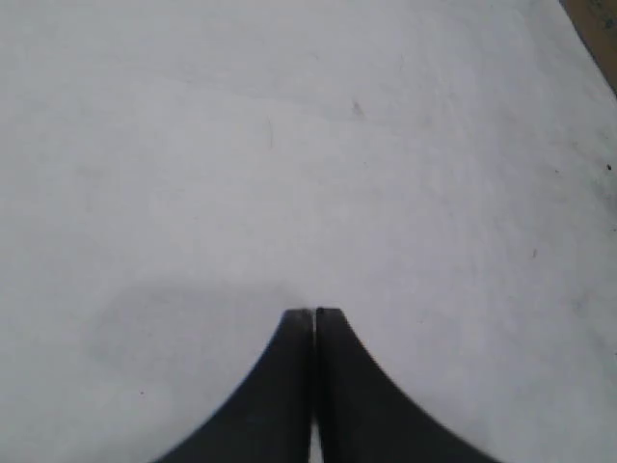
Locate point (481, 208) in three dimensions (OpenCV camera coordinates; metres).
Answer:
(0.094, -0.001, 0.261)

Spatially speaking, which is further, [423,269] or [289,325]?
[423,269]

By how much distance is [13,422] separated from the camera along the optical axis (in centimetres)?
14.8

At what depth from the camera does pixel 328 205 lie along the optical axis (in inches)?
9.11

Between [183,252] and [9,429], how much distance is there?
81 mm

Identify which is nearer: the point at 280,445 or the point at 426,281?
the point at 280,445

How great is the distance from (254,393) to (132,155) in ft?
0.54

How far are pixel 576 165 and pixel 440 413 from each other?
0.20m

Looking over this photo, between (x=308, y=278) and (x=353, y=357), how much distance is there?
0.12 m

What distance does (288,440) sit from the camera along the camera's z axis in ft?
0.21

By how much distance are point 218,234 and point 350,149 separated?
3.66 inches

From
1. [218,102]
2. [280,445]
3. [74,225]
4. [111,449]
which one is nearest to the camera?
[280,445]

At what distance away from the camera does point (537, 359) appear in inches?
8.45

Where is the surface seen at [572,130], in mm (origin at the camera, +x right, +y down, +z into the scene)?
(182, -56, 333)

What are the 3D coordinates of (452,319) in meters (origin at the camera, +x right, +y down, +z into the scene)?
(0.064, 0.049, 0.213)

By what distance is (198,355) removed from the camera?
0.17m

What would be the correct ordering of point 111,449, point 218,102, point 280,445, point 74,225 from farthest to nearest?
point 218,102 → point 74,225 → point 111,449 → point 280,445

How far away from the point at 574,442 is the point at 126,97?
252 mm

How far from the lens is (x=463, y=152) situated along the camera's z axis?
0.28m

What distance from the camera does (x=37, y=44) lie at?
0.792 feet

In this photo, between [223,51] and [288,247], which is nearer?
[288,247]

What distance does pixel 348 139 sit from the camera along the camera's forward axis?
0.26 m

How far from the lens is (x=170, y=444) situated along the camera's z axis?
156 mm
